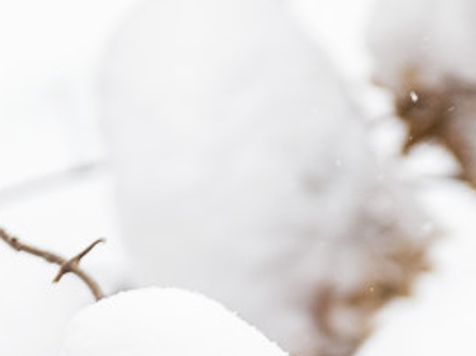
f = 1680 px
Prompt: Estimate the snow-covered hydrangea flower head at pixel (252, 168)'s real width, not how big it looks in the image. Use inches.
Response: About 5.2 in across.

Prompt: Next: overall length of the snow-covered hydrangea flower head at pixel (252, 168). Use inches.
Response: close to 7.7 in

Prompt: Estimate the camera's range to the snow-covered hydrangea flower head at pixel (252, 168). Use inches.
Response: It's about 31.6 in away.

